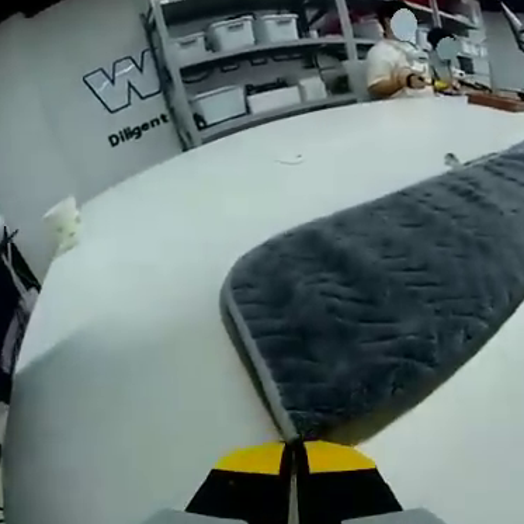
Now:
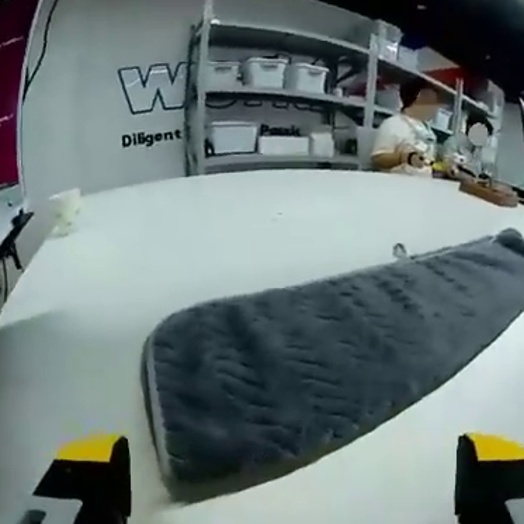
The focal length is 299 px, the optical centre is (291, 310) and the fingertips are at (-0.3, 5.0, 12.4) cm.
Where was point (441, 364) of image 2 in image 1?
out of view
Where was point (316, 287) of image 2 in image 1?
[389, 198]
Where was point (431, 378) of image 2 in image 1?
out of view
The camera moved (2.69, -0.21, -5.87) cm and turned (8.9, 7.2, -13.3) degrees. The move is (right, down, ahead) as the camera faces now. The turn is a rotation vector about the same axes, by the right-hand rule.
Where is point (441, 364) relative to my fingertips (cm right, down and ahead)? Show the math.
Same point in image 1: out of view, so can't triangulate
Estimated depth ≈ 22.2 cm
Right of the camera ≈ 12.4 cm
Down from the camera ≈ 4.5 cm
From the fingertips = (right, down, depth) − fingertips = (12.4, 4.5, 22.2) − (-0.3, 5.0, 12.4) = (12.7, -0.5, 9.8) cm
Between the fingers? no
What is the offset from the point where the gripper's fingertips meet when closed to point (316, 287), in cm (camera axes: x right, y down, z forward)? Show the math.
Same point in image 1: (389, 198)
Lens distortion: too large to triangulate
Estimated depth ≈ 31.2 cm
Right of the camera = (x − centre x) × depth / focal length = (316 − 291) × 31.2 / 299 = 2.6 cm
Down from the camera = (y − centre y) × depth / focal length = (287 − 310) × 31.2 / 299 = -2.4 cm
From the fingertips = (right, down, depth) − fingertips = (2.6, -2.4, 31.2) − (-0.3, 5.0, 12.4) = (2.9, -7.4, 18.8) cm
Between the fingers? no
